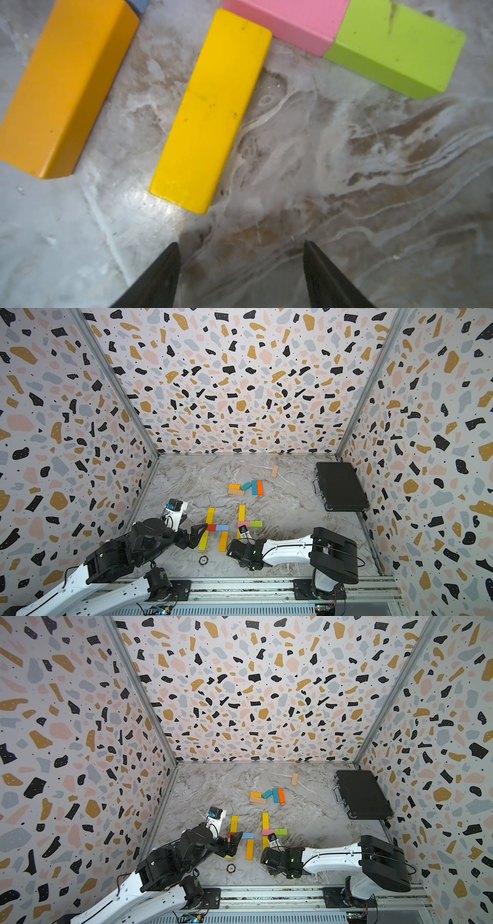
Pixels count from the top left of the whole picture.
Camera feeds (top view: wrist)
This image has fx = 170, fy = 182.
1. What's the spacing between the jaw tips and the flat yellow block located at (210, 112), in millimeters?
Approximately 72 millimeters
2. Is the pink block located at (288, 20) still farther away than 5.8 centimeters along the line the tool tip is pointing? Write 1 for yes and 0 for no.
0
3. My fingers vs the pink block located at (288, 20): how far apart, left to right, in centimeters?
2.1 centimeters right
